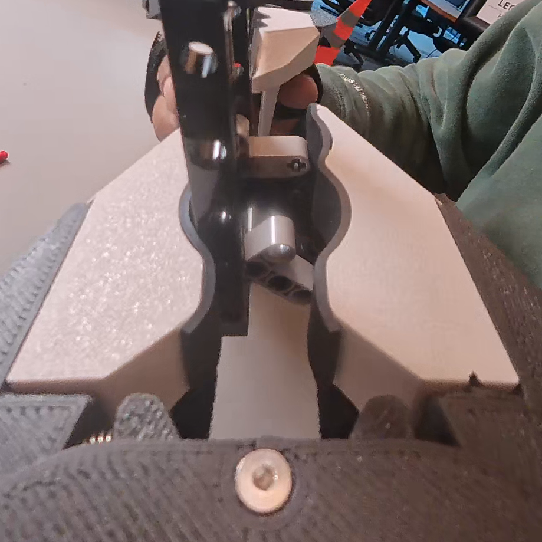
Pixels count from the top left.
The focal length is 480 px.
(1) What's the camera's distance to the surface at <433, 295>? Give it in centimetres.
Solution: approximately 8.0 cm
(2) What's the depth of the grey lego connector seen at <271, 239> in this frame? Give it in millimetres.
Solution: approximately 103 mm
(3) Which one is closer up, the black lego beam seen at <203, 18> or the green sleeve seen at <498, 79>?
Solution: the black lego beam
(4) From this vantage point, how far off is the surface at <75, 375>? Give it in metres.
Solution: approximately 0.069 m
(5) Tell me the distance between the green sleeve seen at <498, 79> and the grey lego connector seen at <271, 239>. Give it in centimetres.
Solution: approximately 33.6 cm
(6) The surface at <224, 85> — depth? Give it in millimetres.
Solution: approximately 74 mm
